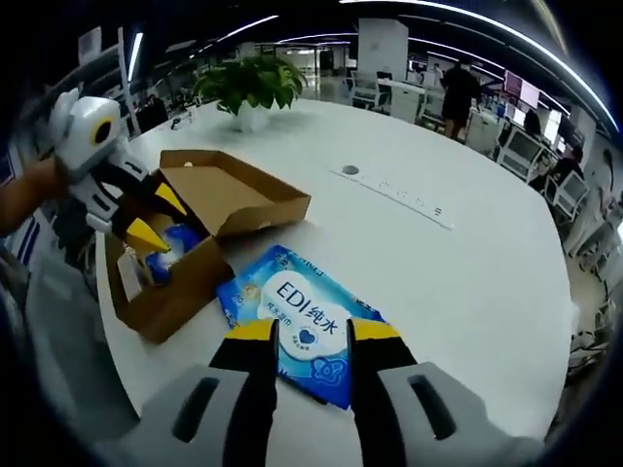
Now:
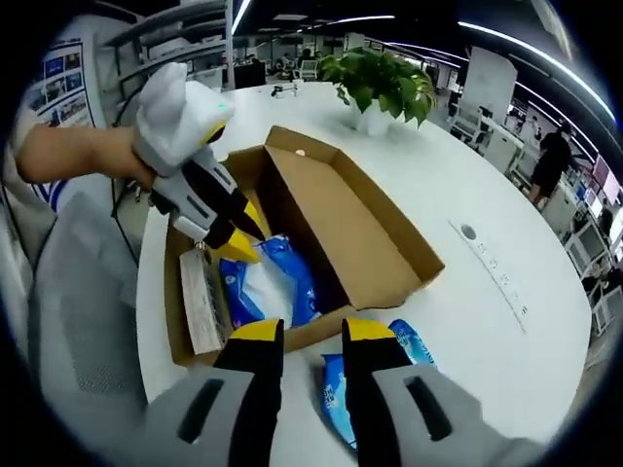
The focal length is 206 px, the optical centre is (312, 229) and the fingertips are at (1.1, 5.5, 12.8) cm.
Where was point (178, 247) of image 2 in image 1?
[115, 255]
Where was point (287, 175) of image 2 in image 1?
[176, 184]
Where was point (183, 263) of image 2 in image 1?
[120, 264]
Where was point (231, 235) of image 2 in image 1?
[131, 224]
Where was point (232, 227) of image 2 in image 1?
[132, 217]
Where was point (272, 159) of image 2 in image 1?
[165, 176]
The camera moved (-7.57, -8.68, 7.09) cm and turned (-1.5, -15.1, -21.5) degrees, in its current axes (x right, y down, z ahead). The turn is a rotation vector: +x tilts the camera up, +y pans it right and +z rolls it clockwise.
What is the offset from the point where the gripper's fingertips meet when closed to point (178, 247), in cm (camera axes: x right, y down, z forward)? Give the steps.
Match in image 1: (115, 255)
Lens distortion: too large to triangulate
Estimated depth ~ 21.0 cm
Right of the camera ~ -16.1 cm
Down from the camera ~ 2.1 cm
From the fingertips = (right, down, depth) - fingertips = (-16.1, 2.1, 21.0) - (1.1, 5.5, 12.8) = (-17.2, -3.4, 8.2) cm
Would closing now pinch that exact spot? no
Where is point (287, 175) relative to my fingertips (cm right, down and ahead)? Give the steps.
Match in image 1: (176, 184)
Lens distortion: too large to triangulate
Estimated depth ~ 26.8 cm
Right of the camera ~ -3.3 cm
Down from the camera ~ -7.3 cm
From the fingertips = (right, down, depth) - fingertips = (-3.3, -7.3, 26.8) - (1.1, 5.5, 12.8) = (-4.4, -12.8, 14.0) cm
Would closing now pinch that exact spot? no
